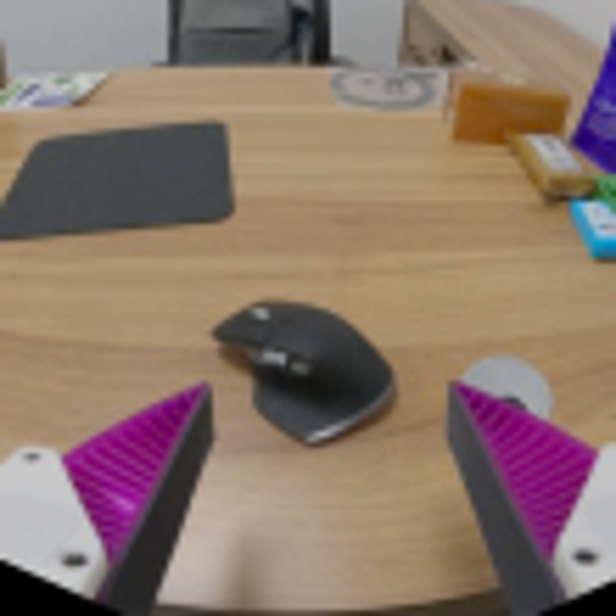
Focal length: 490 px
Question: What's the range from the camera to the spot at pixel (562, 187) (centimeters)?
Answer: approximately 46.6 centimeters

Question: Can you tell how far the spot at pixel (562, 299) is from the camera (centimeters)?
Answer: approximately 38.2 centimeters

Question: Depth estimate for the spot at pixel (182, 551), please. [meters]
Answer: approximately 0.244 meters

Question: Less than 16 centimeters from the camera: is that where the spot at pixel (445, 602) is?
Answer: no

